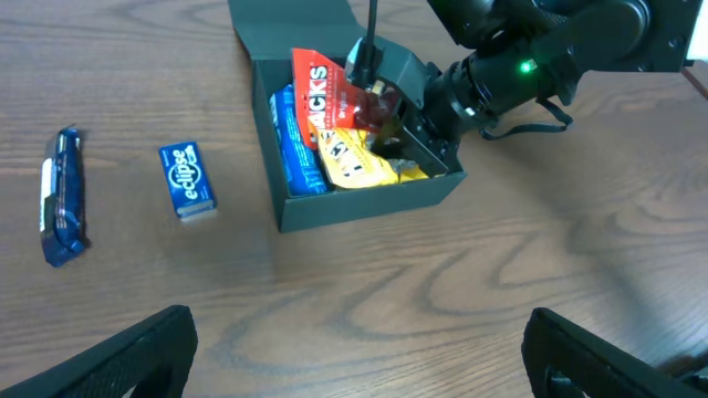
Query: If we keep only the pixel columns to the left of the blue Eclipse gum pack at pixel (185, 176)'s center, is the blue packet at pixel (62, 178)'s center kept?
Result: yes
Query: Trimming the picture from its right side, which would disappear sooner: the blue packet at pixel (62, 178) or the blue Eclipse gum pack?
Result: the blue Eclipse gum pack
